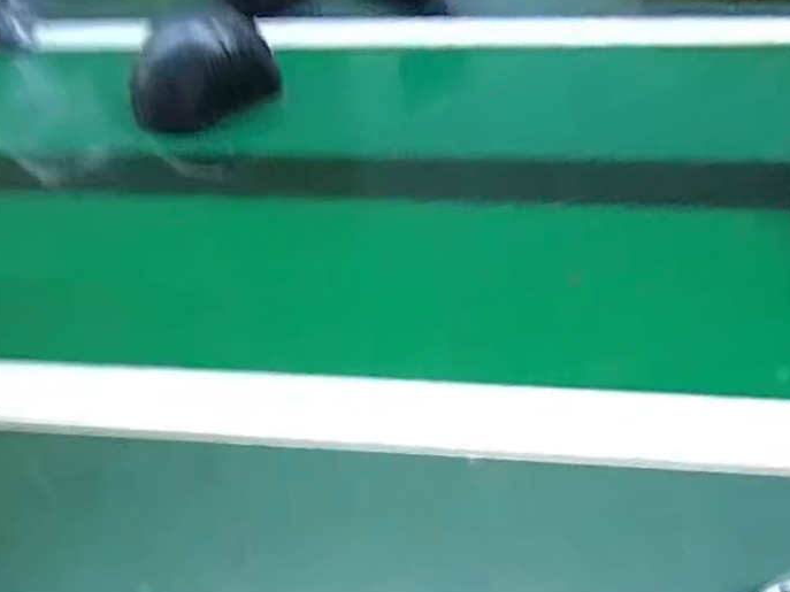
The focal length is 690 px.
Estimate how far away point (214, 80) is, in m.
0.542
